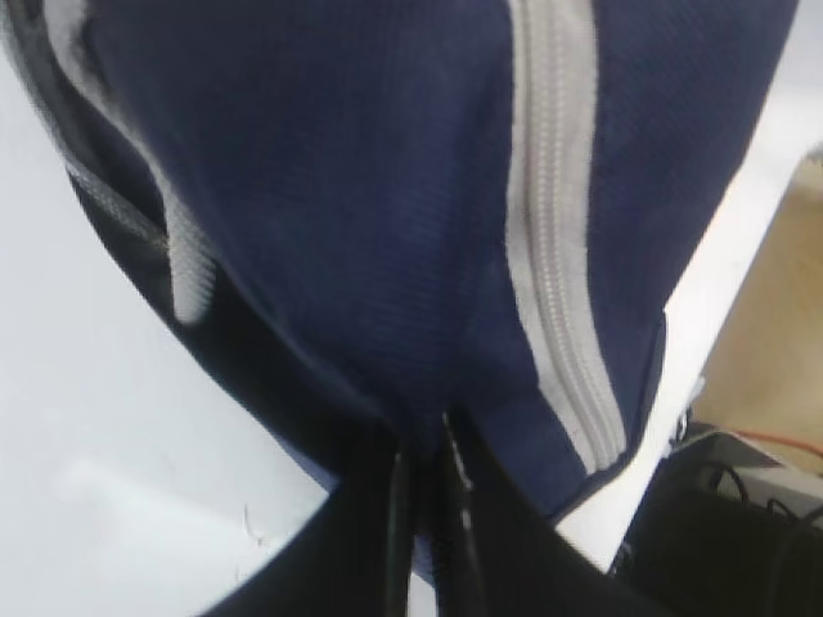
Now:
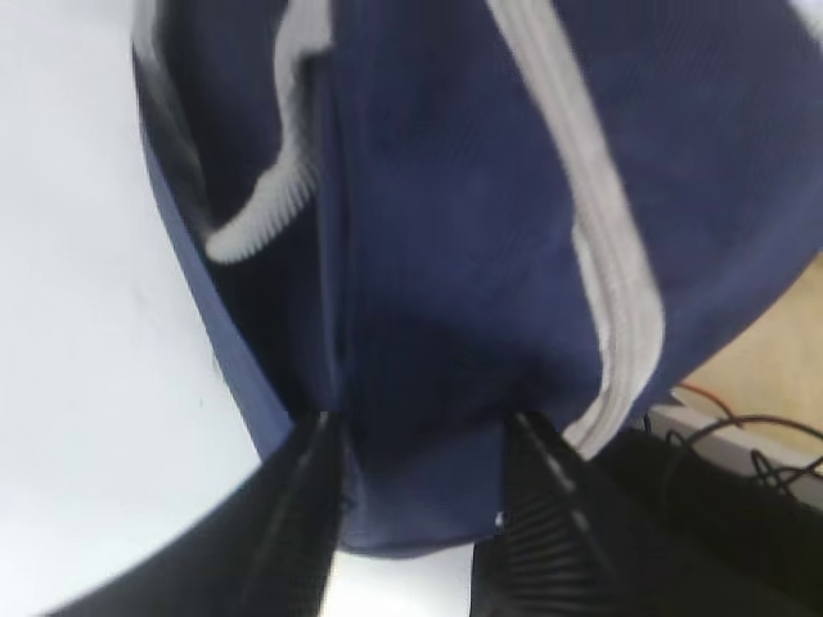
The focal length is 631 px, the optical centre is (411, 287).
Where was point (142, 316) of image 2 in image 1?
[169, 477]
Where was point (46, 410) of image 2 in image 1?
[79, 591]
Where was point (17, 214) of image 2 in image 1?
[42, 383]
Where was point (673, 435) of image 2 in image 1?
[775, 503]
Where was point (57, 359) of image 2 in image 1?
[86, 533]
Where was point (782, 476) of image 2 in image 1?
out of view
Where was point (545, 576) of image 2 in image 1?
on the gripper
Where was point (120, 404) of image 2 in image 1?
[152, 577]
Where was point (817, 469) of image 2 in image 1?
out of view
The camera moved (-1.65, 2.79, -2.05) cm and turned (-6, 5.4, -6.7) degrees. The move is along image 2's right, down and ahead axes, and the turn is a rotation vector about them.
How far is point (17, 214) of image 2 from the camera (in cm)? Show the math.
In image 1: (42, 383)
Lens distortion: small
Corrected for the turn = (42, 383) rotated by (6, -5.4, 6.7) degrees = (-45, 271)
Parallax in x = -45 − 17 = -62 px
Pixels from centre = -45 − 411 = -456 px
Depth = (focal length × move right − pixels from centre × move ahead) ÷ parallax = (631 × (-1.65) − (-456) × (-2.05)) ÷ (-62) = (-1041.15 − 934.8) ÷ (-62) = -1975.95 ÷ (-62) = 31.9 cm
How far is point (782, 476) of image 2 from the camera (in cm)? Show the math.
In image 1: out of view, so can't triangulate
Depth by eye ≈ 66.5 cm
